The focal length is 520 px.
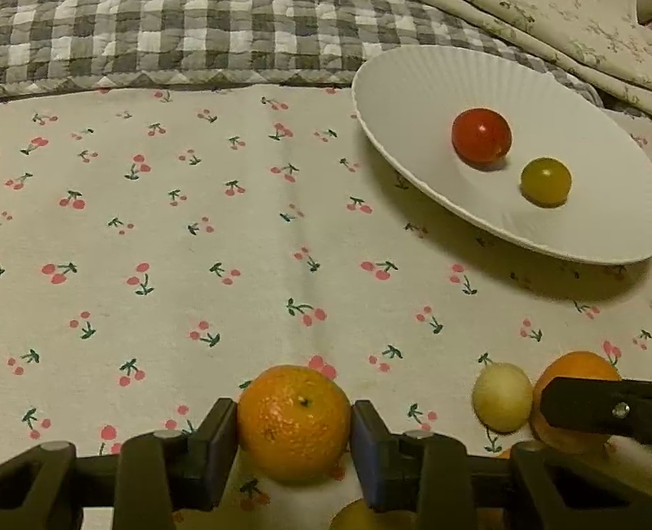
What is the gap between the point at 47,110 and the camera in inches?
11.24

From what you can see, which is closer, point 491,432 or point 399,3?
point 491,432

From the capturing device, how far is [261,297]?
21.7 cm

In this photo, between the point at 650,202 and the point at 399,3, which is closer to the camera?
the point at 650,202

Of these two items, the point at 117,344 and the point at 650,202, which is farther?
the point at 650,202

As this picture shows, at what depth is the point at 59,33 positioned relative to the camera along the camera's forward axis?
28.6cm

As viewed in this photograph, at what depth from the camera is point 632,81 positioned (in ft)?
1.312

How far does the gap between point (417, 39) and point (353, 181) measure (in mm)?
148

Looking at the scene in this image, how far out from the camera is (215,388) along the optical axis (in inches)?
7.35

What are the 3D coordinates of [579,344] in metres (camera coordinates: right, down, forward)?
(0.126, 0.038, 0.232)

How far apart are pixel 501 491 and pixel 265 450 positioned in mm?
71

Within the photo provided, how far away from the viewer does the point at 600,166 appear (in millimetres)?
312

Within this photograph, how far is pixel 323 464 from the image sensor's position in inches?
5.51

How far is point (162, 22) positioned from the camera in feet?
1.003

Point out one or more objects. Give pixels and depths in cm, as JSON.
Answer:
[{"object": "cherry-print cloth", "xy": [94, 254], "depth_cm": 22.0}, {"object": "pale round fruit", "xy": [502, 398], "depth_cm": 18.8}, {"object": "dimpled mandarin", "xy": [294, 432], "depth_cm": 13.7}]

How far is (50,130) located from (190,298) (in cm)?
16.0

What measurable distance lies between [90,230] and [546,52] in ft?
1.228

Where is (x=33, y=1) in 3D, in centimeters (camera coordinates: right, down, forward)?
(-20.0, -18.9, 28.4)
